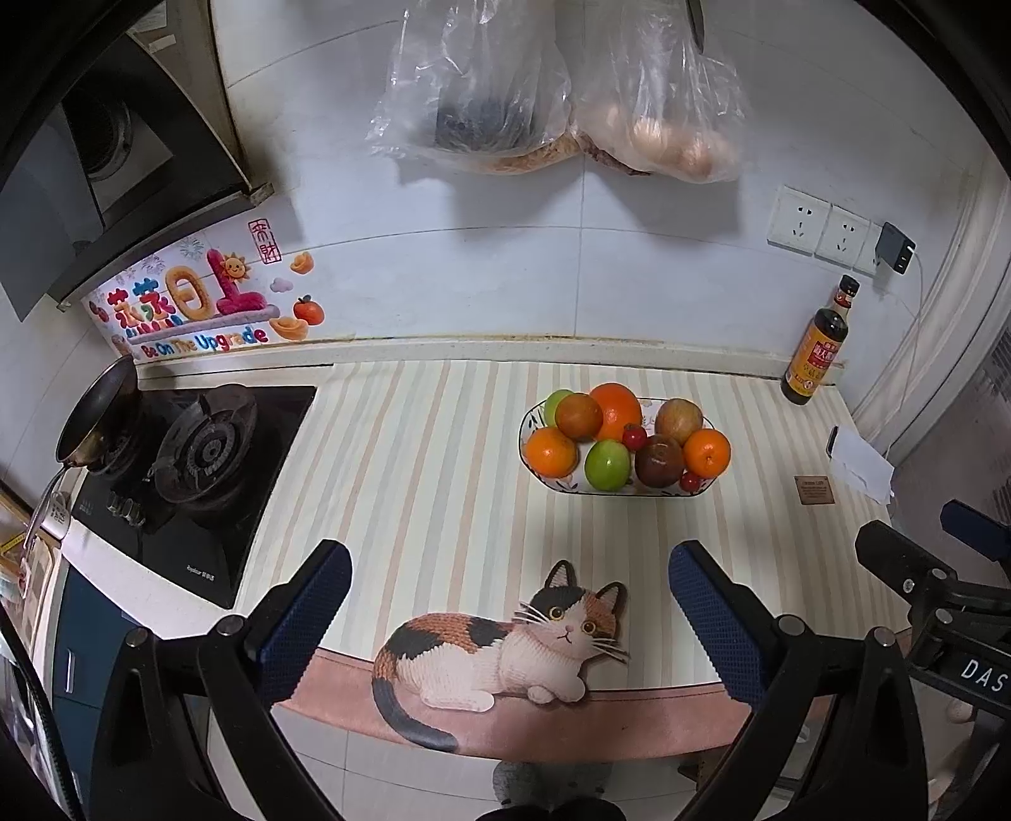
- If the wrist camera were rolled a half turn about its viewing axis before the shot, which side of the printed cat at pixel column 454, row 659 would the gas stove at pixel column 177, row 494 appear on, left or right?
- right
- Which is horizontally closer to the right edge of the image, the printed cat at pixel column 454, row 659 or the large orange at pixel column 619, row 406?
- the large orange
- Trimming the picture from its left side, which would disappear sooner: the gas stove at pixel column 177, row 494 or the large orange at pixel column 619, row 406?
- the gas stove
